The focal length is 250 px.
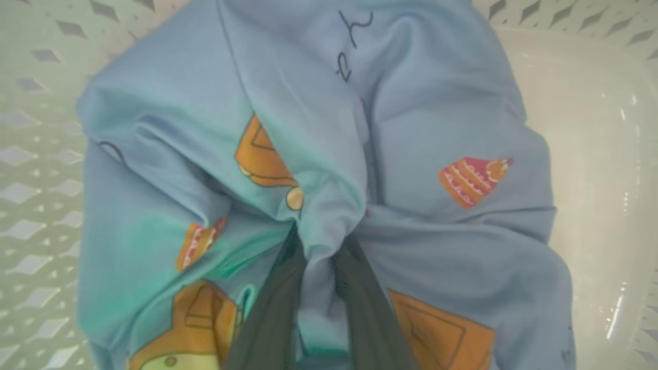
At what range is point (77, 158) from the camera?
0.095 m

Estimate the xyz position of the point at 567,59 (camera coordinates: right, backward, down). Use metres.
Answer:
(0.090, -0.089, -0.045)

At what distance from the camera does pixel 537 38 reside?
8.8 centimetres

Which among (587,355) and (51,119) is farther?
(587,355)

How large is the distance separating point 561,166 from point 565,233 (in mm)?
29

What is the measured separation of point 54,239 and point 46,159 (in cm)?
3.1

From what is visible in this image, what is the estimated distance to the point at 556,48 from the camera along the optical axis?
0.289 feet

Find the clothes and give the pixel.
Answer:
(410,118)

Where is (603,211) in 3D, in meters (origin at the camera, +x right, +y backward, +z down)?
(0.117, -0.100, 0.014)

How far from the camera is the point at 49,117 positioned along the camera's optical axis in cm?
8.2

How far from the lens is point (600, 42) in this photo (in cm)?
8.4

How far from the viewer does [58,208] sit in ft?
0.301

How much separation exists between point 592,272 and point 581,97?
0.249 ft

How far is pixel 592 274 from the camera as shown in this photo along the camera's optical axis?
0.103 metres

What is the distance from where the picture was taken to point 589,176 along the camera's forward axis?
0.324ft

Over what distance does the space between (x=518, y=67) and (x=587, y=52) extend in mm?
24
